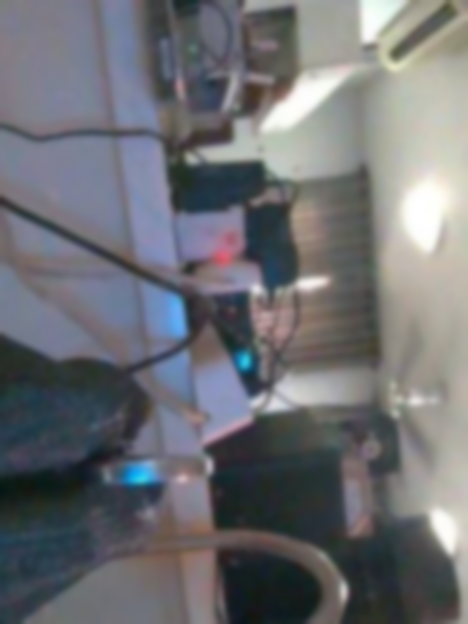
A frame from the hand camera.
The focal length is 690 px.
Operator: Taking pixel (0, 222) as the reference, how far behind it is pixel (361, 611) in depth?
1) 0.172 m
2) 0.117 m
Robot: 1
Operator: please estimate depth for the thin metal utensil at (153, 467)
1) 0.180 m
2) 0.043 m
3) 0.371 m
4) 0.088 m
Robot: 4
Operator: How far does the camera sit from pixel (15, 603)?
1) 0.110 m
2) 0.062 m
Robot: 2
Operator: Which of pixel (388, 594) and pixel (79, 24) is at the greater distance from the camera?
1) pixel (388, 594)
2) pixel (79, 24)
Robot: 1
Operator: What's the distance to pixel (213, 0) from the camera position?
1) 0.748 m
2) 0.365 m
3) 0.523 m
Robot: 1
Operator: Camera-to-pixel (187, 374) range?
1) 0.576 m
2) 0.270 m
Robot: 1
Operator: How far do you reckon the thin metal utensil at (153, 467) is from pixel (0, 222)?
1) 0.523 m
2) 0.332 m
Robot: 1
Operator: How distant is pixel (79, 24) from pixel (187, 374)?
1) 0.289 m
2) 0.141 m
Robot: 1
